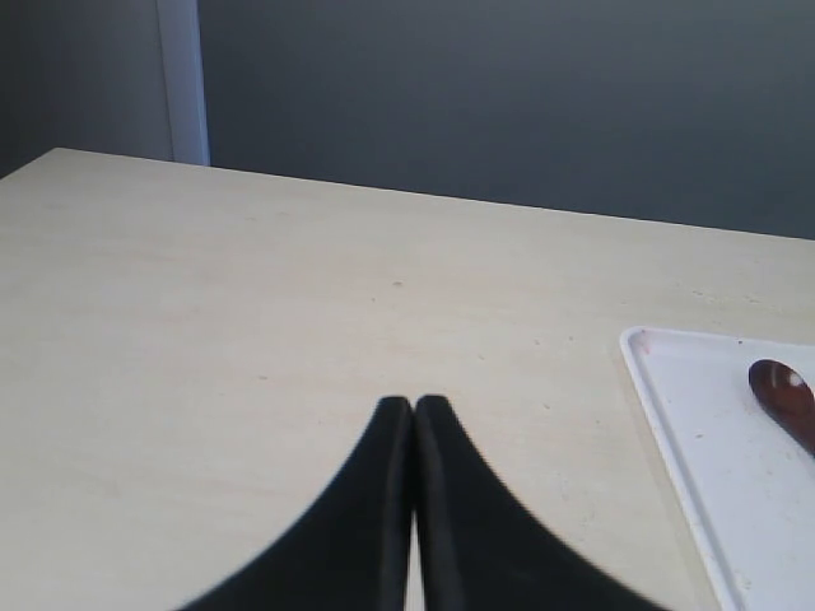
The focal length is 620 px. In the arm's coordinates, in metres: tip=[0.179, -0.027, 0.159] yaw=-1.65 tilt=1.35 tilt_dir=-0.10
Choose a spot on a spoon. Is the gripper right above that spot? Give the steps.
Spoon: pixel (782, 391)
Going straight down, the gripper lands: below the image
Error right in the image: about 0.277 m
Error up in the image: about 0.235 m
Image right, in the arm's axes = (cos(yaw), sin(yaw)) = (cos(-1.65), sin(-1.65)) = (-0.079, -0.997)
Image up, in the arm's axes = (-sin(yaw), cos(yaw)) = (0.997, -0.079)
Move = error right * image right + error up * image up = 0.277 * (-0.079, -0.997) + 0.235 * (0.997, -0.079) = (0.212, -0.295) m
Goal = tip + move = (0.179, -0.027) + (0.212, -0.295) = (0.391, -0.322) m
Distance to move = sqrt(0.212^2 + (-0.295)^2) = 0.363 m
Lined up (within 0.02 m)? 0.363 >= 0.02, so no
